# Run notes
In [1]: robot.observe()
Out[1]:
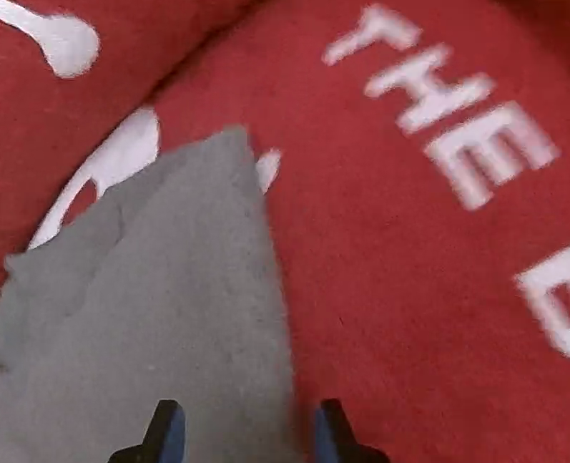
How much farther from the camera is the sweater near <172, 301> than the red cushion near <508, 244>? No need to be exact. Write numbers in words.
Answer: Five centimetres
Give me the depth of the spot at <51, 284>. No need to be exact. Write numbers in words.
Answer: Twenty-three centimetres
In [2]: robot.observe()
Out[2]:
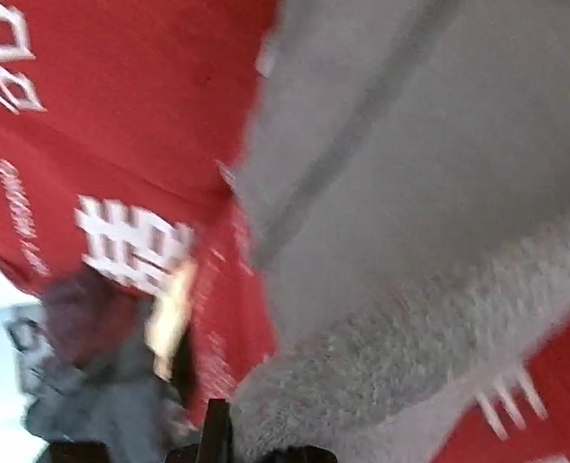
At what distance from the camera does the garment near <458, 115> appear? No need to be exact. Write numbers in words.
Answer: Twenty-two centimetres
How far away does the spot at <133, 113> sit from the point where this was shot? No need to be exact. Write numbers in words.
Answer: Fifty-six centimetres
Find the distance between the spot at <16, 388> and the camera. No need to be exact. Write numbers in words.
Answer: Two hundred fifty-one centimetres
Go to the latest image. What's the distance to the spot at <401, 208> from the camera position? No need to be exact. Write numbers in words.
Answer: Twenty-six centimetres
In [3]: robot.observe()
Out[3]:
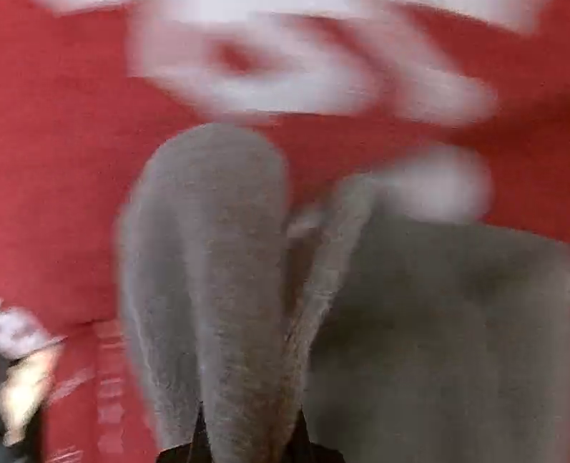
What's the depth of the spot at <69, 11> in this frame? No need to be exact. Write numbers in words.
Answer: Fourteen centimetres
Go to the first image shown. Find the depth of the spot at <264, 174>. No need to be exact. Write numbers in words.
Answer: Sixteen centimetres
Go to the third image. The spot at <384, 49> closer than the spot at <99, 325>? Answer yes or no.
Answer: Yes
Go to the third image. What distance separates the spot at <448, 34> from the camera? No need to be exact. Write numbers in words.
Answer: Thirteen centimetres
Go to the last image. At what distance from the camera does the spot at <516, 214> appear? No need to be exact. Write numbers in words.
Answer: Twenty centimetres
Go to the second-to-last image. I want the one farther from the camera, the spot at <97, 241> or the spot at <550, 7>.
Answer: The spot at <97, 241>
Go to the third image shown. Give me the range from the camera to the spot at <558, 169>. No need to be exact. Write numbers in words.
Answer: Nineteen centimetres
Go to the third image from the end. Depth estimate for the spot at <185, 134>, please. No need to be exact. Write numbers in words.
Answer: Twenty centimetres
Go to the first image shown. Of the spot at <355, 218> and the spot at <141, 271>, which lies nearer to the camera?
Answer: The spot at <355, 218>
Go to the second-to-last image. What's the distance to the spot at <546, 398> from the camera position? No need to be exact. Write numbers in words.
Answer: Seventeen centimetres
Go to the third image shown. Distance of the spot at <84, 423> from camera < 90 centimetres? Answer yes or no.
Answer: Yes
